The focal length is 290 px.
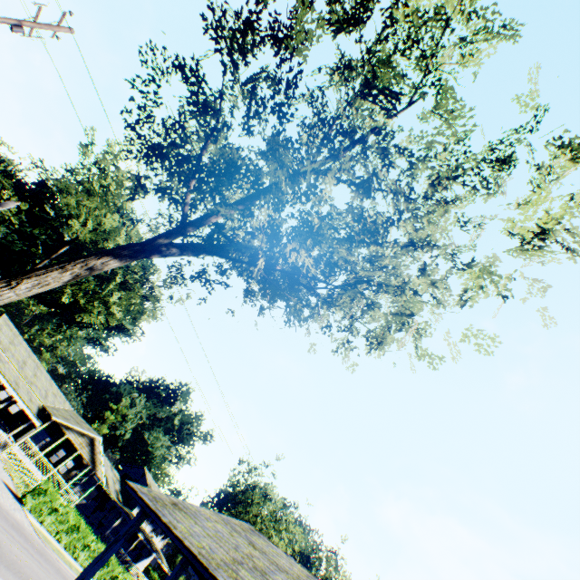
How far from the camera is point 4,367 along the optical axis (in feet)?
95.3

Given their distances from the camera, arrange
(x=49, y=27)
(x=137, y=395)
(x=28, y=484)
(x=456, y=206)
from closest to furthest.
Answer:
(x=456, y=206), (x=49, y=27), (x=28, y=484), (x=137, y=395)

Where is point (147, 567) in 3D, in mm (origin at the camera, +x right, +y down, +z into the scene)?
(-30716, 59773, 62406)

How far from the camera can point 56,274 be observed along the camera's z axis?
19.8 feet

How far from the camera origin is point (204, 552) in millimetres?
6133

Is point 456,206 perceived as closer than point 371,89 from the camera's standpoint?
No

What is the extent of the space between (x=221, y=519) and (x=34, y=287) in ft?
29.5

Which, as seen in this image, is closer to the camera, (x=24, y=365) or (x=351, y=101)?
(x=351, y=101)

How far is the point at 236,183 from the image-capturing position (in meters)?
8.19

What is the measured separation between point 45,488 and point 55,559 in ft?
16.4

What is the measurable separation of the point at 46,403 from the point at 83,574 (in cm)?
3674

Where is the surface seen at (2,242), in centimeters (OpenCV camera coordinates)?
(-4576, -757, 4612)

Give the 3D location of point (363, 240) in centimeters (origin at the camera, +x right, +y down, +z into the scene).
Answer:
(196, -131, 771)

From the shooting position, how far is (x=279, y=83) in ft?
22.2

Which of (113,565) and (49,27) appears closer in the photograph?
(49,27)

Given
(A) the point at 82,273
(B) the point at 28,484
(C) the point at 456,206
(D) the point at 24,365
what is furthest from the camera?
(D) the point at 24,365

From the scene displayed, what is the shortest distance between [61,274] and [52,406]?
3955 centimetres

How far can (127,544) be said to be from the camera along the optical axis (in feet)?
145

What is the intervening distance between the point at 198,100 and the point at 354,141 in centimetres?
467

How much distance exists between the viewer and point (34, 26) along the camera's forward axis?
11.6 metres

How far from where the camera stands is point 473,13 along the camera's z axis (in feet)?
27.2

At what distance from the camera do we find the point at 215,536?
24.7 ft

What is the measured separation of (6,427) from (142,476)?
2598 centimetres
